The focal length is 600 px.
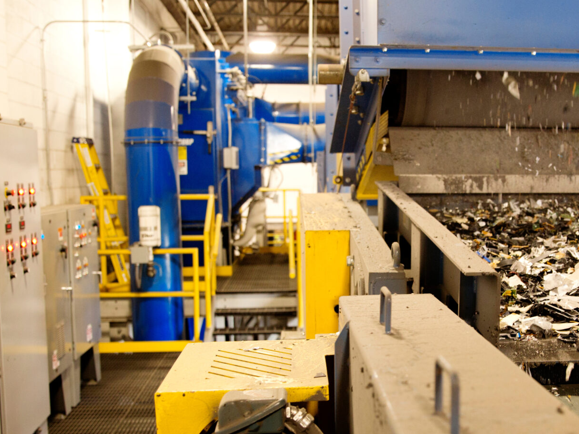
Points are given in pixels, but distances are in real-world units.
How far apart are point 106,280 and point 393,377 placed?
7.43 meters

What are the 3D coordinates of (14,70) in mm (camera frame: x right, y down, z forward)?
(-2624, -1403, 6635)

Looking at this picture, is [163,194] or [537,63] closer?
[537,63]

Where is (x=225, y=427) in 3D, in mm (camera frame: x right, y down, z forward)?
(-174, 592, 1705)

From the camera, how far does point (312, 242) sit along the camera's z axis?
2.86 metres

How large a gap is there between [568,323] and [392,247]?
710 millimetres

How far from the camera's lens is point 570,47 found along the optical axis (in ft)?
8.79

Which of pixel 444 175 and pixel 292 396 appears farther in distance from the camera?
pixel 444 175

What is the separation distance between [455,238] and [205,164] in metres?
7.23

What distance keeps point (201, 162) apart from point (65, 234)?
3.88m

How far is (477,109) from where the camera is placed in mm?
3167

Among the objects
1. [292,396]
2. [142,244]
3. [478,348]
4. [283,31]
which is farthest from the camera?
[283,31]

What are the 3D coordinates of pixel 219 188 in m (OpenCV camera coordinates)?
(-0.97, -0.39, 9.18)

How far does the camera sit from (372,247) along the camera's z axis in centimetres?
240

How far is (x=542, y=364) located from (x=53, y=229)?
4185mm

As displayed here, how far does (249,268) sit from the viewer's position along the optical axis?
360 inches

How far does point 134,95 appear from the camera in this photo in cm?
752

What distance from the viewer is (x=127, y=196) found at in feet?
25.9

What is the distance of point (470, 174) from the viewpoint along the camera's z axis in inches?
122

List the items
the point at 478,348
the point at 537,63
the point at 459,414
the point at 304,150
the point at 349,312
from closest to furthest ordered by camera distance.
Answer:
the point at 459,414
the point at 478,348
the point at 349,312
the point at 537,63
the point at 304,150

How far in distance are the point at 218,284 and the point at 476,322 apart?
6.37 meters

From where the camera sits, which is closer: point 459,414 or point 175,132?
point 459,414

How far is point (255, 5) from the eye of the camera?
634 inches
